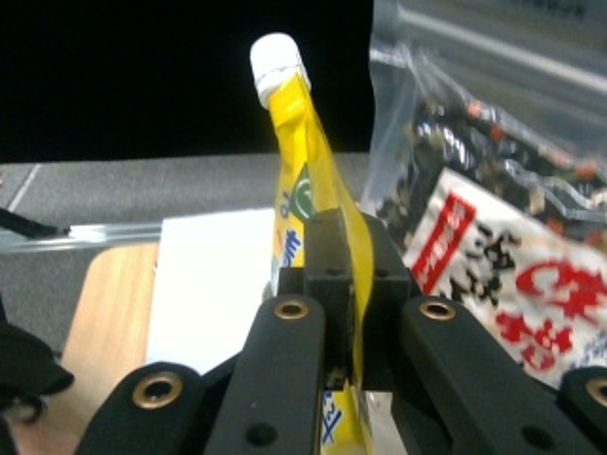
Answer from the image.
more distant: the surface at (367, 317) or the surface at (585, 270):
the surface at (585, 270)
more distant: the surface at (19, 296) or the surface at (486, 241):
the surface at (19, 296)
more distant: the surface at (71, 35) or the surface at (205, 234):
the surface at (71, 35)
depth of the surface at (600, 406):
0.054 meters
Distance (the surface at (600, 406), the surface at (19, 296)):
1.339 meters
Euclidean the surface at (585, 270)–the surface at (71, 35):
1.172 meters
